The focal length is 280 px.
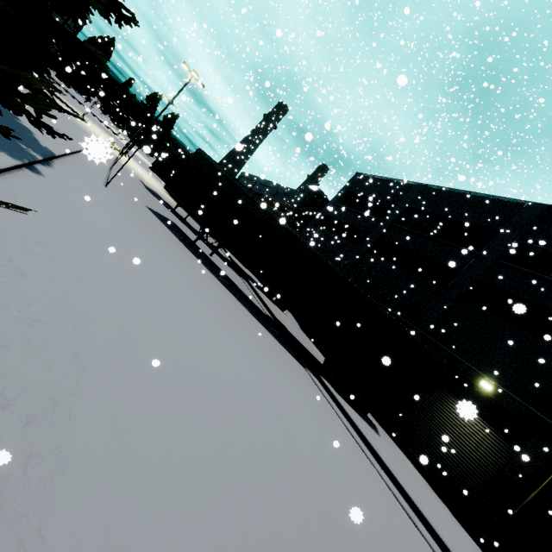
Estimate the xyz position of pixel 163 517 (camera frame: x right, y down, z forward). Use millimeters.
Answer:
(-1078, 2316, 2643)

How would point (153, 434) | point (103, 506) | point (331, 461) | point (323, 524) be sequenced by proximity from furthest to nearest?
point (331, 461)
point (323, 524)
point (153, 434)
point (103, 506)

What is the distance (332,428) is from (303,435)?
2.39 m

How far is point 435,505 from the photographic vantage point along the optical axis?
8750 millimetres

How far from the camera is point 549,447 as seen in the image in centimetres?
1084

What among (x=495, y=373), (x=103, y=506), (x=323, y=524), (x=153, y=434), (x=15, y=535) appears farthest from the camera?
(x=495, y=373)

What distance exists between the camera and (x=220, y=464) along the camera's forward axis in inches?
147

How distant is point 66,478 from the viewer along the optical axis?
233 centimetres

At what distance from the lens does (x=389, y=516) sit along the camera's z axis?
6340 millimetres

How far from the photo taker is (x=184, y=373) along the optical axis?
4.86 m

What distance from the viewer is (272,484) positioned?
4199 mm

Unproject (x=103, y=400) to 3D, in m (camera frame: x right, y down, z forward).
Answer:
(-1.99, 1.44, 3.18)

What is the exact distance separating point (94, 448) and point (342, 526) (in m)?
4.36

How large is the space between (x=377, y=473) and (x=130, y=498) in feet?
25.7

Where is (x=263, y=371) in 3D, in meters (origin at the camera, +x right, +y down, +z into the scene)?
(-0.36, 2.71, 7.84)

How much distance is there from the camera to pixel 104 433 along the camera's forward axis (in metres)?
2.89

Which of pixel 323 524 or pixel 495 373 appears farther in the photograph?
pixel 495 373

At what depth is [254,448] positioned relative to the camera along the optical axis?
4.61m

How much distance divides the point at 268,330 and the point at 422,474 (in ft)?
31.7

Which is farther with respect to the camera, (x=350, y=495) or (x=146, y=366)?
(x=350, y=495)

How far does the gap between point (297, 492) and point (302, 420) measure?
2593 mm

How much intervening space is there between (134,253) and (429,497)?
1213 centimetres

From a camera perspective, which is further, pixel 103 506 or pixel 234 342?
pixel 234 342
